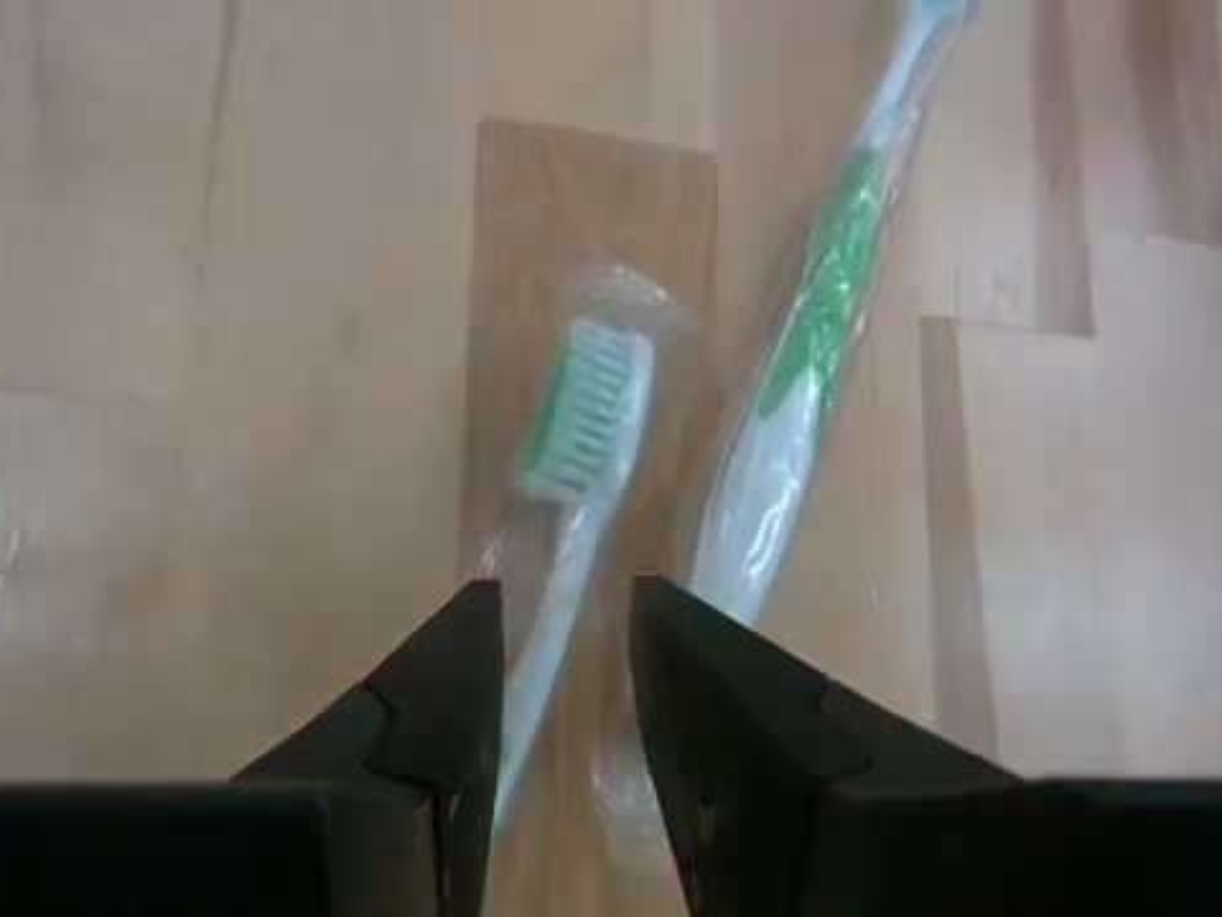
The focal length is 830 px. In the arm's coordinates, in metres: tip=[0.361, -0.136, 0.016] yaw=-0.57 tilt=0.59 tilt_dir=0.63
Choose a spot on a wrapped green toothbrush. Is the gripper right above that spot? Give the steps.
Wrapped green toothbrush: pixel (571, 546)
Where the gripper would land: (526, 614)
Offset right in the image ≈ 0.007 m
Offset up in the image ≈ 0.011 m
Image right, in the arm's axes = (cos(yaw), sin(yaw)) = (cos(-0.57), sin(-0.57)) = (0.842, -0.540)
Image up, in the arm's axes = (-sin(yaw), cos(yaw)) = (0.540, 0.842)
Move = offset right × image right + offset up × image up = 0.007 × (0.842, -0.540) + 0.011 × (0.540, 0.842) = (0.012, 0.005) m
New position = tip + move = (0.361, -0.136) + (0.012, 0.005) = (0.373, -0.131) m
Distance to move = √(0.012² + 0.005²) = 0.013 m
Lined up (within 0.02 m)? 0.013 < 0.02, so yes
